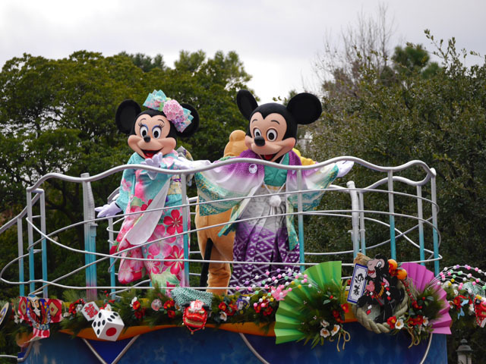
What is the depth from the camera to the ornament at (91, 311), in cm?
2050.0
